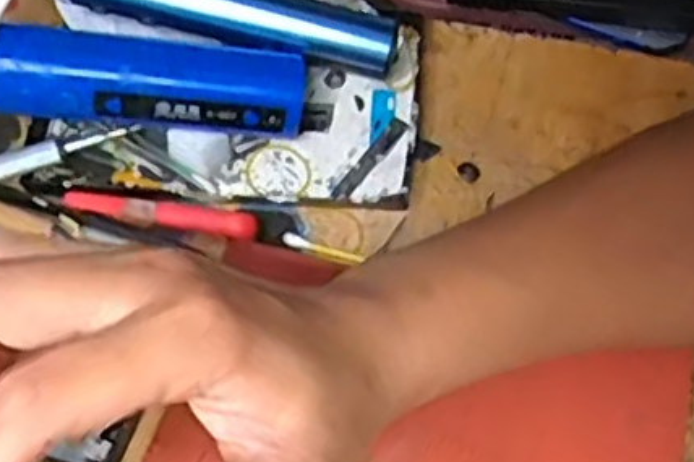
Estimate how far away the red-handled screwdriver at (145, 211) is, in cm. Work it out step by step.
Opposite edges: (54, 197), (260, 227)
Real size parallel to the image plane ≈ 9.3 cm
Apparent size = √((260 - 54)² + (227 - 197)²) = 208 px
Focal length ≈ 930 px
Depth = focal length · real size / apparent size = 930 · 9.3 / 208 = 41.6 cm
